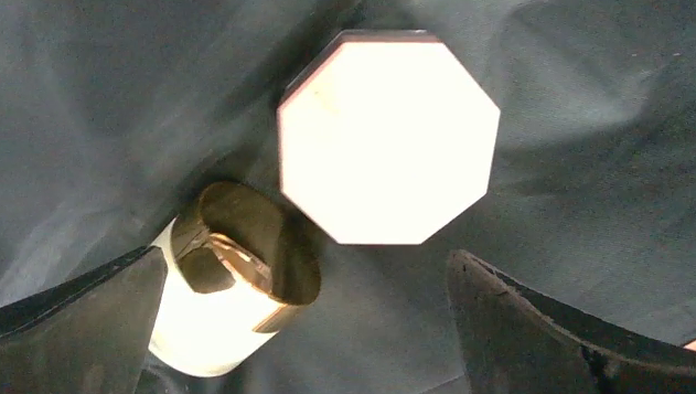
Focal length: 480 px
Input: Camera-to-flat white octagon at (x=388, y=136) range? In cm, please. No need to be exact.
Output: 14
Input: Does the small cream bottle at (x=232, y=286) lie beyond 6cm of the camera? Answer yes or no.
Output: Yes
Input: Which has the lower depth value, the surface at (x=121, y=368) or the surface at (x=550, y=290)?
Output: surface at (x=121, y=368)
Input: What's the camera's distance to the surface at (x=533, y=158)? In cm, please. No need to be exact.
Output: 16
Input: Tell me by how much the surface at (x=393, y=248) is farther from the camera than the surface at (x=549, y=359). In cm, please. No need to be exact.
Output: 10
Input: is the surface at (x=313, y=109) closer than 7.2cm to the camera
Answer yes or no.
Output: No
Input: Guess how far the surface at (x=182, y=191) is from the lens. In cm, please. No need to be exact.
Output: 16
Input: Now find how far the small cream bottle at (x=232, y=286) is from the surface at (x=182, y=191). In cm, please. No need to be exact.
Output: 4
